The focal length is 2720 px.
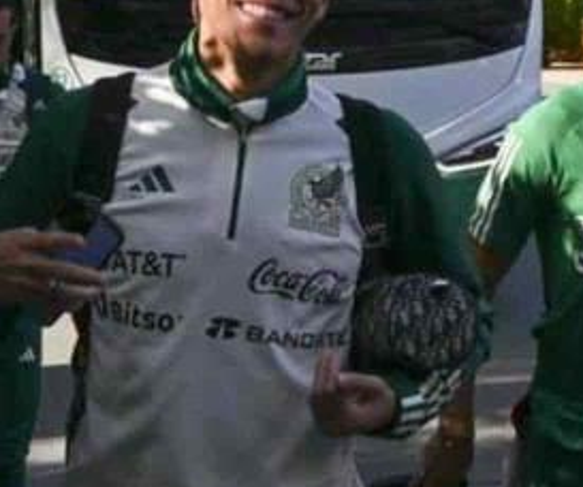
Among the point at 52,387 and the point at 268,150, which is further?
the point at 52,387

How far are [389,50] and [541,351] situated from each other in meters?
8.58

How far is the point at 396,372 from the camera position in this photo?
3.78 meters

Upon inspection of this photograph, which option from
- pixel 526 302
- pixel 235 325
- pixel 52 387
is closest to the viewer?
pixel 235 325

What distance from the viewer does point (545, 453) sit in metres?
5.50

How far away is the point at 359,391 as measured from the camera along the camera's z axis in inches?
146

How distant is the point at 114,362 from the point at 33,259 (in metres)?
0.29

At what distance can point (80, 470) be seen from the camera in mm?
3941

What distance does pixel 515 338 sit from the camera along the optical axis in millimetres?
13925

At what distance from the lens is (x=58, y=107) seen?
391 cm

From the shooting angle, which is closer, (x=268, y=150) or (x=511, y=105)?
(x=268, y=150)

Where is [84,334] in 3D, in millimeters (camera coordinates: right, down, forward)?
(-296, 129, 3896)

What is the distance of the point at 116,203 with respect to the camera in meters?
3.83

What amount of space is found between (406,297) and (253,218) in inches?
9.5

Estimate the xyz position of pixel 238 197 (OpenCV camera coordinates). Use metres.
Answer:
(-0.07, -0.06, 3.81)

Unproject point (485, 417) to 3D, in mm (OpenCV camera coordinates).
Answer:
(813, 728, 11433)

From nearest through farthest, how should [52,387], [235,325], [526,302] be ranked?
[235,325], [52,387], [526,302]

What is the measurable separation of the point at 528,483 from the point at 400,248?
5.76ft

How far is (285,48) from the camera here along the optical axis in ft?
12.5

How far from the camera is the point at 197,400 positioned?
3794 millimetres

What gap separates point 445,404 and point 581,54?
47437 millimetres

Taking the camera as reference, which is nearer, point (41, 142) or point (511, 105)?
point (41, 142)

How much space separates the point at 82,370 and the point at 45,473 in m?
6.38
